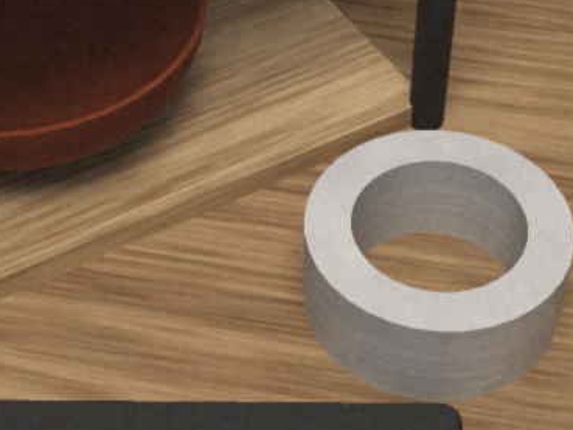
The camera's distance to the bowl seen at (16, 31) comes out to six hundred ninety-three millimetres.
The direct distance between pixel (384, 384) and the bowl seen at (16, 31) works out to two hundred eighty-three millimetres.
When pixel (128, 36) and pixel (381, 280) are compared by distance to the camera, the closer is pixel (381, 280).
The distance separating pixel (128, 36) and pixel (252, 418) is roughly two hundred thirty-six millimetres.
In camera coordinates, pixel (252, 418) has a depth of five hundred thirty-eight millimetres.
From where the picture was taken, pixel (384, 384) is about five hundred fifty-seven millimetres away.
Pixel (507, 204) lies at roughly five hundred eighty-one millimetres from the camera.
